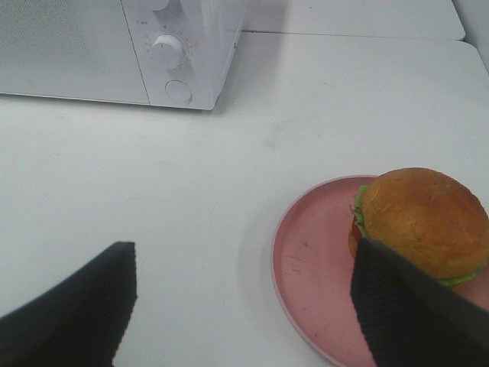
To face the pink plate at (x=309, y=268) head-on, the hand should translate 6.9 centimetres to the right and 15.8 centimetres down.
The forward distance from the fingertips along the gripper's axis to the pink plate at (x=309, y=268) is 22.0 centimetres.
Looking down the gripper's axis, the fingertips are behind the burger at (x=424, y=217) by 15.6 centimetres.
Compared with the fingertips, the burger at (x=424, y=217) sits off to the side by 14.0 centimetres to the right.
